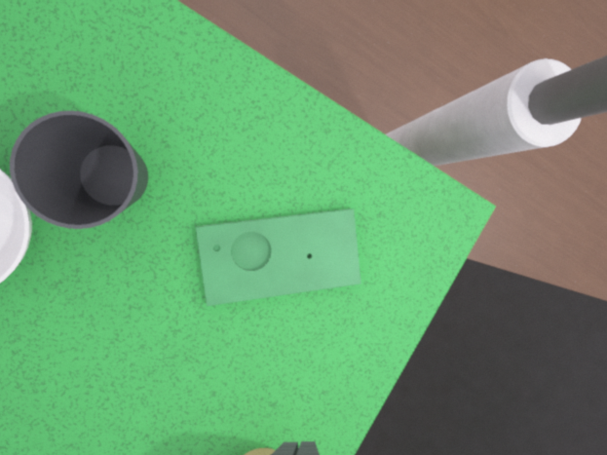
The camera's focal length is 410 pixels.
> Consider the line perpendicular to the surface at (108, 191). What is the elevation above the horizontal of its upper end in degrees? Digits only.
90
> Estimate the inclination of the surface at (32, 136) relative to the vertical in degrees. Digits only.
10
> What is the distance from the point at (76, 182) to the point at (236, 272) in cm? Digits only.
16.3
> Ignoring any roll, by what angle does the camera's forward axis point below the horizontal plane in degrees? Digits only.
83
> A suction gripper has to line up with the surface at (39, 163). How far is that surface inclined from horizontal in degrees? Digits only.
80
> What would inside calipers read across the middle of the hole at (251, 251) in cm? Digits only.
3.9
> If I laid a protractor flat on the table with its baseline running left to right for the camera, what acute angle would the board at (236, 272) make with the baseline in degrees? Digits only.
6
